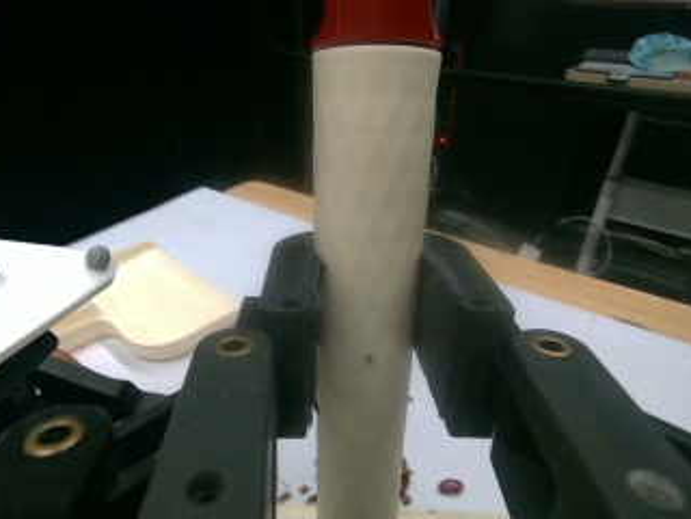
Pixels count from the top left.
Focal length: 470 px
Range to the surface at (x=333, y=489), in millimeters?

Depth: 115mm.

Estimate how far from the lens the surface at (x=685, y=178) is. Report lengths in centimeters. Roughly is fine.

The surface at (x=685, y=178) sits about 144cm away.

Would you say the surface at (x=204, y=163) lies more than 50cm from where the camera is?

yes

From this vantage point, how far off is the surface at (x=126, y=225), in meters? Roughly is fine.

Maybe 0.57m.

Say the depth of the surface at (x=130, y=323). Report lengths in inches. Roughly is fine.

About 16in.

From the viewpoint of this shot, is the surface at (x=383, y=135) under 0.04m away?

no

